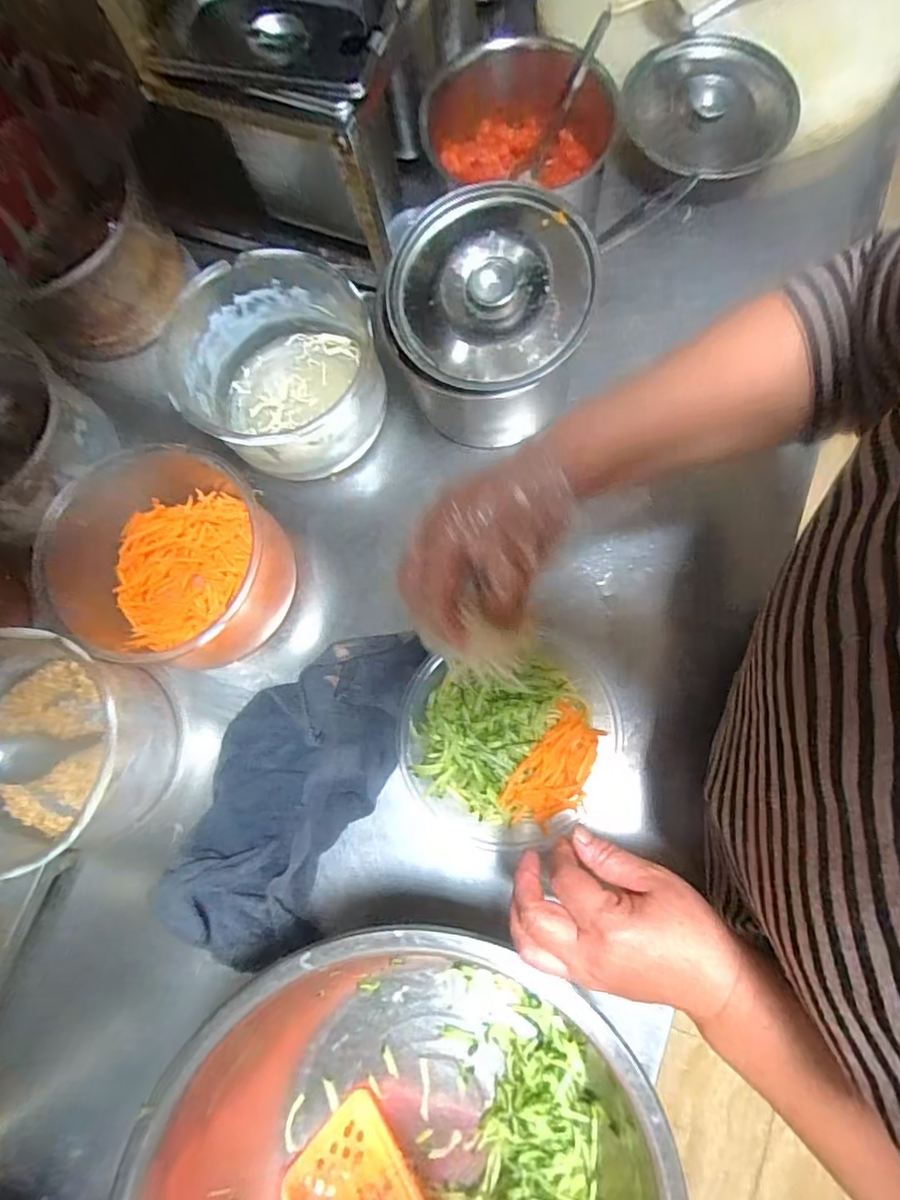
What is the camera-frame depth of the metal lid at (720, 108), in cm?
56.0
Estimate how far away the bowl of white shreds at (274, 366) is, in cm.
50.2
